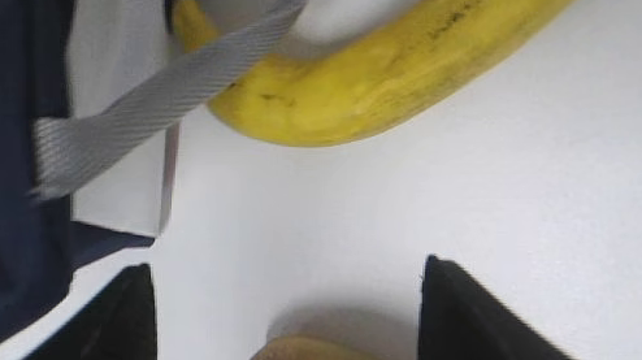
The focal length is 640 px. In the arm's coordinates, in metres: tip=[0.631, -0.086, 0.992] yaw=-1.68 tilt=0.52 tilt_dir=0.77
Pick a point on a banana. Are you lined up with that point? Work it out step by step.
Banana: at (330, 108)
Where the gripper would land: (447, 185)
Gap right in the picture ~ -0.044 m
Gap up in the picture ~ 0.037 m
Picture right, in the arm's axes = (cos(yaw), sin(yaw)) = (cos(-1.68), sin(-1.68)) = (-0.109, -0.994)
Picture up, in the arm's axes = (-sin(yaw), cos(yaw)) = (0.994, -0.109)
Move = gap right * picture right + gap up * picture up = -0.044 * (-0.109, -0.994) + 0.037 * (0.994, -0.109) = (0.042, 0.040) m
Target = tip + move = (0.631, -0.086) + (0.042, 0.040) = (0.673, -0.046) m
Distance to move = sqrt(0.042**2 + 0.040**2) = 0.058 m
Lined up (within 0.02 m)? 0.058 >= 0.02, so no
